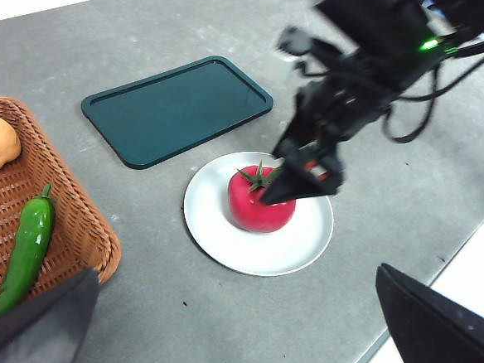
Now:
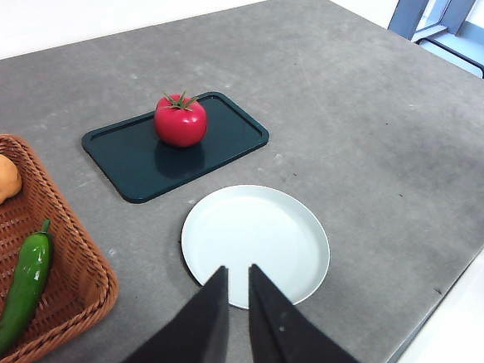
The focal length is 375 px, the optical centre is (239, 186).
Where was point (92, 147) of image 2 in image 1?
[91, 112]
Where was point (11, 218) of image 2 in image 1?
[11, 182]
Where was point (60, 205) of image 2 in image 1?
[61, 169]
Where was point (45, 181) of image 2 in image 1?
[45, 145]
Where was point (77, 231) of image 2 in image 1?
[78, 195]
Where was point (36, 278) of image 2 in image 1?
[37, 242]
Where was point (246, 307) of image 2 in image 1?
[249, 272]
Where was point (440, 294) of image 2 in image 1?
[443, 262]
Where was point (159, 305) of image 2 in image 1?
[162, 270]
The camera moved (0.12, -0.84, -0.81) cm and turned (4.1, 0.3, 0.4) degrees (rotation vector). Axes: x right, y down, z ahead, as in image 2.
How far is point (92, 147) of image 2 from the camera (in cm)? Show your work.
Match in image 1: (91, 112)
Lens distortion: small
With the camera's turn undone = (91, 112) rotated by (-4.1, -0.3, -0.4) degrees = (90, 140)
Disparity in y = 140 - 147 = -7 px, too small to triangulate
Depth ≈ 56.1 cm
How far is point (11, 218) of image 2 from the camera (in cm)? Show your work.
Match in image 1: (11, 182)
Lens distortion: small
With the camera's turn undone = (11, 182) rotated by (-4.1, -0.3, -0.4) degrees = (8, 211)
Disparity in y = 211 - 218 = -7 px, too small to triangulate
Depth ≈ 45.4 cm
